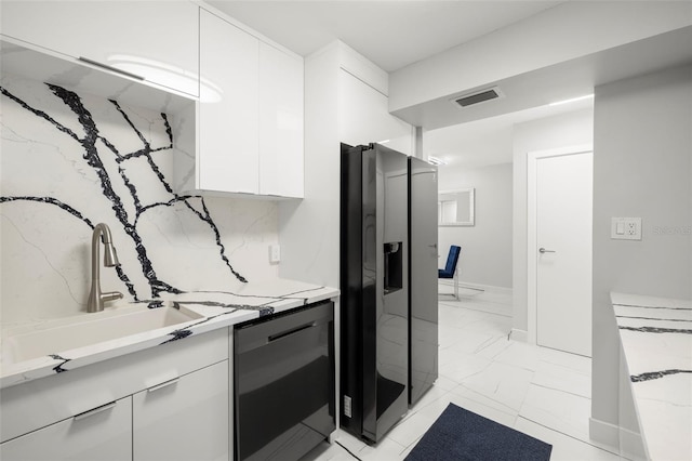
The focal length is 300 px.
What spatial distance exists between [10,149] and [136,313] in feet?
2.84

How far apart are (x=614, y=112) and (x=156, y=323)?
277cm

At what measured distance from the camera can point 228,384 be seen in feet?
4.32

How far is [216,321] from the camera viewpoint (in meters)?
1.26

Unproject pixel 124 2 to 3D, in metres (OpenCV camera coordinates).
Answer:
(-0.96, -0.99, 1.31)

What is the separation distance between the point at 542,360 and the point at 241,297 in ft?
9.56

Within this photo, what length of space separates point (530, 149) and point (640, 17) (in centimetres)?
203

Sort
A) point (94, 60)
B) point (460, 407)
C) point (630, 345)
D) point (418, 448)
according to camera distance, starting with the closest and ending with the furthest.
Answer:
point (630, 345), point (94, 60), point (418, 448), point (460, 407)

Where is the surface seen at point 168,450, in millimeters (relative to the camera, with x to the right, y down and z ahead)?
(-665, 823, 1135)

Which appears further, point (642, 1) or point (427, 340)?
point (427, 340)

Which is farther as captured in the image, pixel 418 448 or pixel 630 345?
pixel 418 448

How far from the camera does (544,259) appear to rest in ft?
10.8

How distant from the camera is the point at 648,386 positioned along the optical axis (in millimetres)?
706

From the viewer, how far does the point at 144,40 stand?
1.37 metres

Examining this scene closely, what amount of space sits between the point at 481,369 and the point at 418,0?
9.29ft

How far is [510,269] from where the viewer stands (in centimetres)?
587

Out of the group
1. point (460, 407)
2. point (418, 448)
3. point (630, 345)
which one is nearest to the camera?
point (630, 345)

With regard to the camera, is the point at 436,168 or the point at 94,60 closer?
the point at 94,60

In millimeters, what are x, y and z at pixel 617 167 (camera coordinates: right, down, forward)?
(1564, -364, 1745)

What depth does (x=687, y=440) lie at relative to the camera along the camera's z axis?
52 cm

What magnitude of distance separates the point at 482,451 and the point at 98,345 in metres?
1.97

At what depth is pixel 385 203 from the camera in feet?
5.90

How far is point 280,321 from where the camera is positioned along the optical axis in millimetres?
1485
